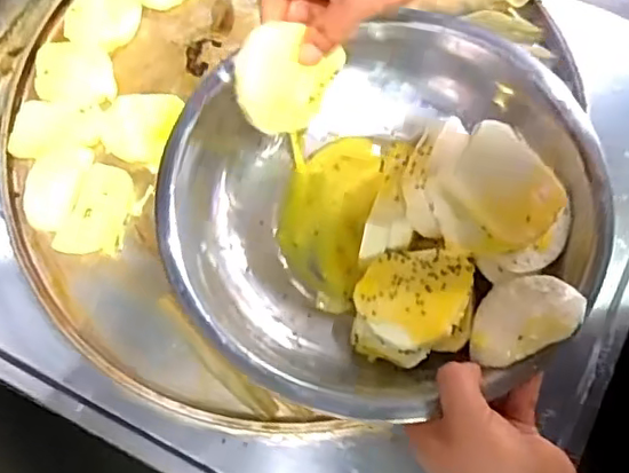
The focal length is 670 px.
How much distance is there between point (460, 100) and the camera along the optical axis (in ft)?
1.572

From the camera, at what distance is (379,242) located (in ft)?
1.448

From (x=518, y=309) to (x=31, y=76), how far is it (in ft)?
1.606

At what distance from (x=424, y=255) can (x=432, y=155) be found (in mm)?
64

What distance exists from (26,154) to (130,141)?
98 millimetres

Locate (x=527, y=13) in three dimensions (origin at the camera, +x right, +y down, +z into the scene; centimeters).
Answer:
(19.8, -20.7, 62.5)

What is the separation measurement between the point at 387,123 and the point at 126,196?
24.6cm

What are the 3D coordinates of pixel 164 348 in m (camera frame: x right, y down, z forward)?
(-0.128, 0.096, 0.570)

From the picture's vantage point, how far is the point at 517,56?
0.469 metres

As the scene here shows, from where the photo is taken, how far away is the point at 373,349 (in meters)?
0.431

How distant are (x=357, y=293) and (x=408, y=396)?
2.93 inches

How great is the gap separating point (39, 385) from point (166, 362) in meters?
0.120

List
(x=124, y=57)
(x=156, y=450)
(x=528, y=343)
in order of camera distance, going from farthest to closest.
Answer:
(x=124, y=57) > (x=156, y=450) > (x=528, y=343)

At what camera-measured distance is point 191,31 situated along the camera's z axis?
651 millimetres

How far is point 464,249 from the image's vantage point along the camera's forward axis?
0.402m

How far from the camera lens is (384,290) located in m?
0.426

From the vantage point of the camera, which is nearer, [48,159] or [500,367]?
[500,367]

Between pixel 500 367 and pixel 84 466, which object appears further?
pixel 84 466

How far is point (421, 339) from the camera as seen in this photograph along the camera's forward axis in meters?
0.407

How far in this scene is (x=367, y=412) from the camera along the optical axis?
0.382m

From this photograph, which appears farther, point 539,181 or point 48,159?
point 48,159

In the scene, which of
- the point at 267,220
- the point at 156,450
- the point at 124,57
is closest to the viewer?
the point at 267,220

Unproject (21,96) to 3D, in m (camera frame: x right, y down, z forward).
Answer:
(-0.280, -0.133, 0.629)
